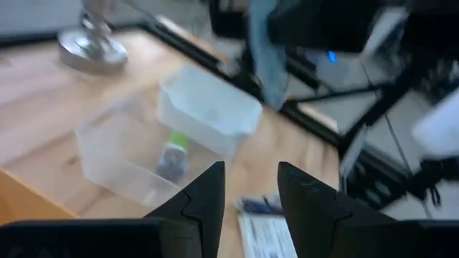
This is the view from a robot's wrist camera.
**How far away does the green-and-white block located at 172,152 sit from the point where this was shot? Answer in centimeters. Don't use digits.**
Thirty-four centimetres.

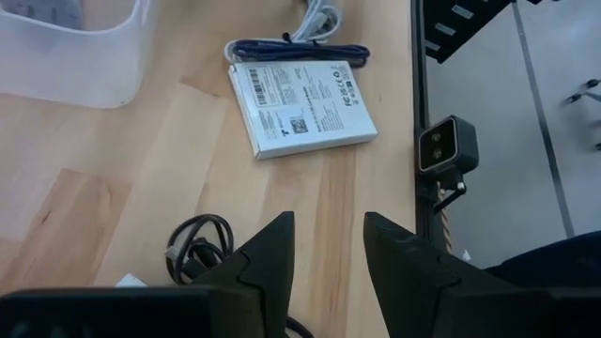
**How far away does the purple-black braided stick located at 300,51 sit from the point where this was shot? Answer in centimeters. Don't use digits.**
Twenty-nine centimetres.

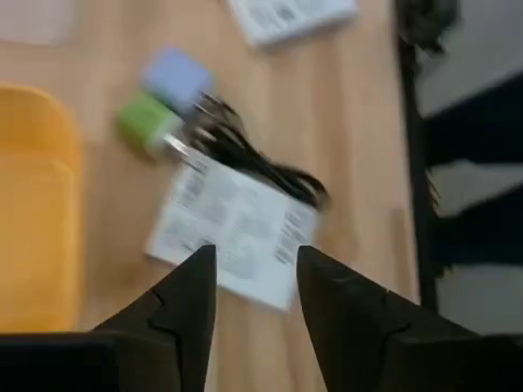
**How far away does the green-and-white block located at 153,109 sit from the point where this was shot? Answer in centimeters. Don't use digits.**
Twenty-five centimetres.

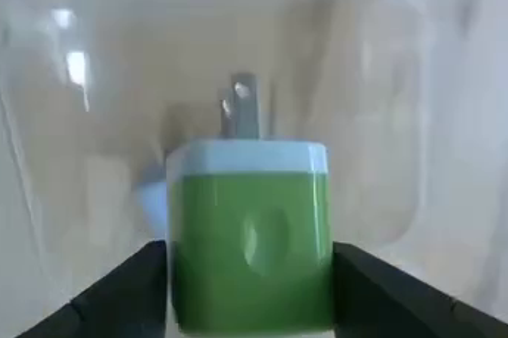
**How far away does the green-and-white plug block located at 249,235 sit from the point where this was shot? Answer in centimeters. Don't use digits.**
Ten centimetres.

